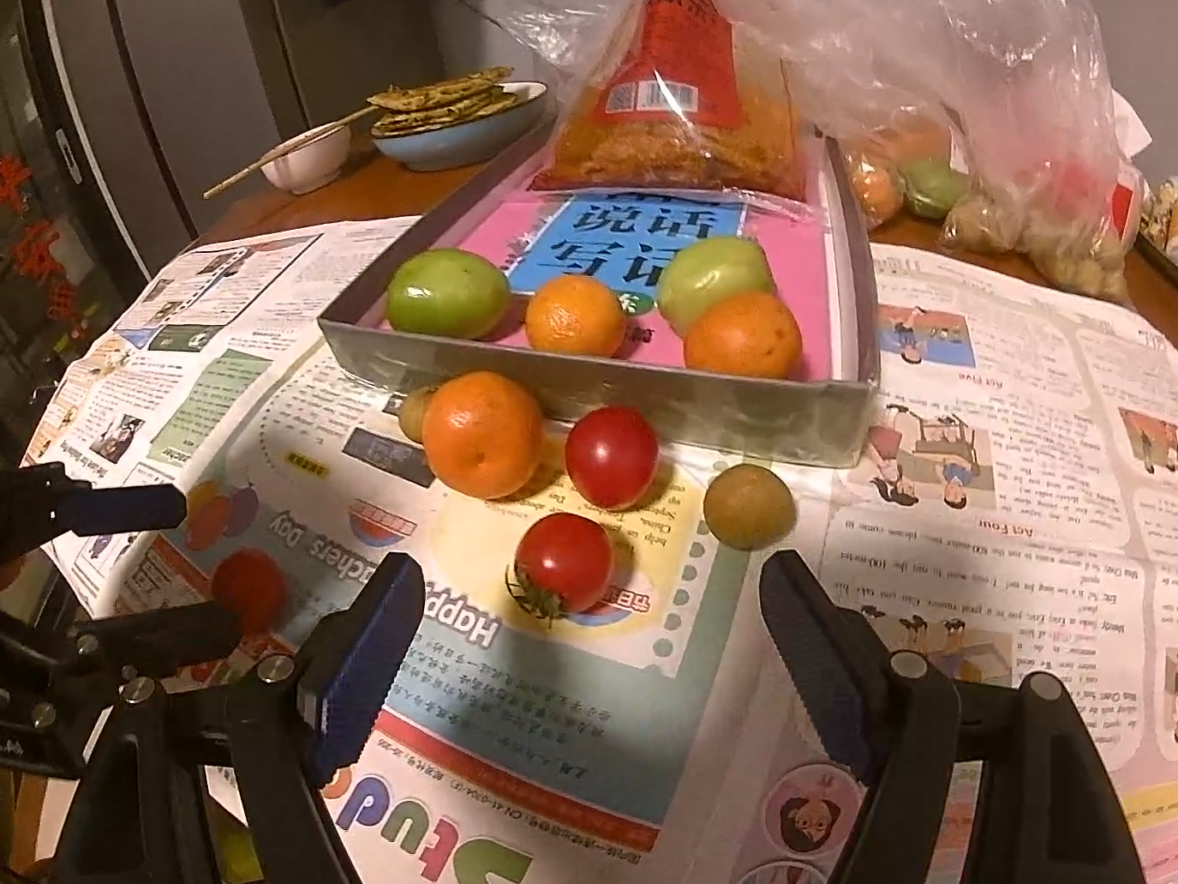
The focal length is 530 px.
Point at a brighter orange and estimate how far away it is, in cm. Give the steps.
Location: (484, 426)
Edge pixels: (427, 407), (539, 463)
Apparent span = √((539 − 427)² + (463 − 407)²) = 125 px
Actual span ≈ 4.1 cm
Distance from the camera = focal length × actual span ÷ apparent span = 530 × 4.1 ÷ 125 = 17.4 cm
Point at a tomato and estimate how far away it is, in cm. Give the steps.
Location: (612, 446)
Edge pixels: (587, 414), (639, 500)
Apparent span = √((639 − 587)² + (500 − 414)²) = 100 px
Actual span ≈ 3.1 cm
Distance from the camera = focal length × actual span ÷ apparent span = 530 × 3.1 ÷ 100 = 16.4 cm
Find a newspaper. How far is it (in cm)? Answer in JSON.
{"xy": [1037, 508], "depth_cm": 14.4}
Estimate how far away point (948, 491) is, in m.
0.157
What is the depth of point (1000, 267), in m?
0.249
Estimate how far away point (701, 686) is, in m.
0.130
